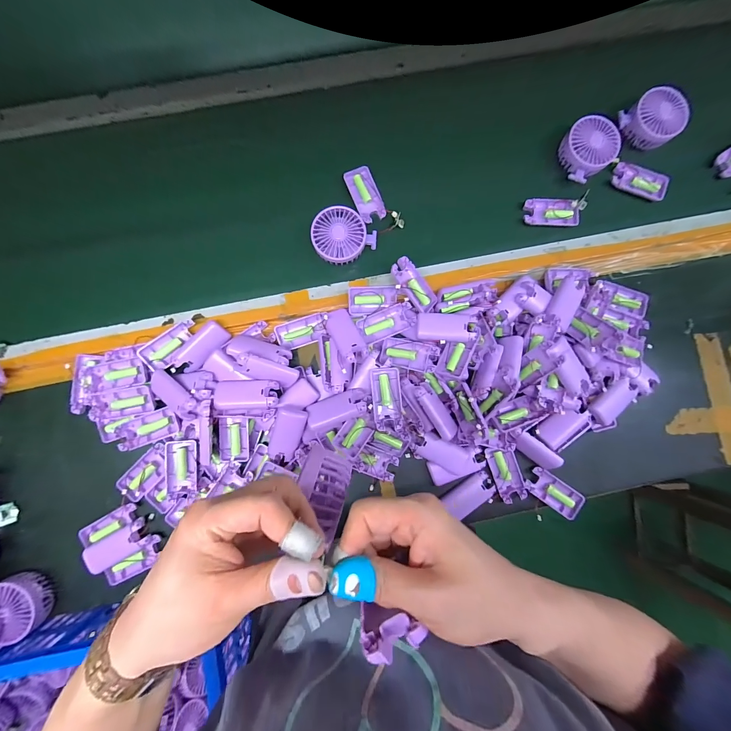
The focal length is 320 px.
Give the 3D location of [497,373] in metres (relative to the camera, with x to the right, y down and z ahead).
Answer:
(0.205, 0.012, 0.493)

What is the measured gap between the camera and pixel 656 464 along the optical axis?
0.557 meters

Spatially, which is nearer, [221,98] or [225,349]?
[225,349]

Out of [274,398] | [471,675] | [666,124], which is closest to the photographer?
[471,675]

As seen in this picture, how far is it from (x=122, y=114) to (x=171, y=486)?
63.5 cm

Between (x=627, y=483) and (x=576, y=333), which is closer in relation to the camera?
(x=576, y=333)

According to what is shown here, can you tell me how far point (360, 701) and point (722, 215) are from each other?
830mm

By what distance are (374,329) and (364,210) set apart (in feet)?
0.667

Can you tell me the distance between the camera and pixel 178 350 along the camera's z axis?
19.82 inches

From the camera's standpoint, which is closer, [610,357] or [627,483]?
[610,357]

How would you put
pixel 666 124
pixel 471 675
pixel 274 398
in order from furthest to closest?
pixel 666 124, pixel 274 398, pixel 471 675

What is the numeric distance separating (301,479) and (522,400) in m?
0.418

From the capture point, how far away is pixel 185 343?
0.507 metres

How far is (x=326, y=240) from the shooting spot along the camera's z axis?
0.507 meters

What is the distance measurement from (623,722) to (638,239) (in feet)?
2.122

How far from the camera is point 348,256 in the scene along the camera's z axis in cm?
51.0

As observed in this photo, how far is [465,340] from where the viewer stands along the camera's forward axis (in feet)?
1.616

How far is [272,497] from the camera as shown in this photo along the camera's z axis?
18.5 cm

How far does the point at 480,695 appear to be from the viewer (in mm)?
185

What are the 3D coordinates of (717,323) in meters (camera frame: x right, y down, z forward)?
(0.615, -0.074, 0.554)

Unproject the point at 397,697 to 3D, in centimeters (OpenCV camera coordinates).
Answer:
(2.0, 20.6, 19.6)

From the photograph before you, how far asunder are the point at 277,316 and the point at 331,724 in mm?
470

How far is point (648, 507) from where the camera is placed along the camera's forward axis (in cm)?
110.1
